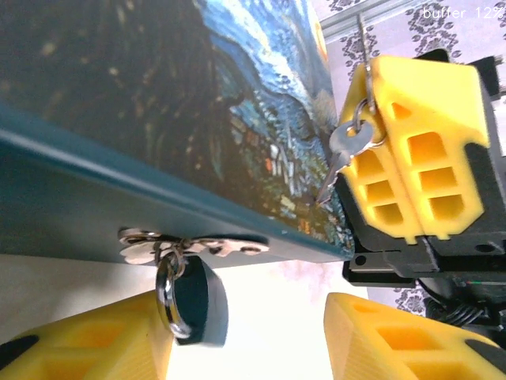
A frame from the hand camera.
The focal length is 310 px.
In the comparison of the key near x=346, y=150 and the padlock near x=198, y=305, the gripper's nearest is the padlock.
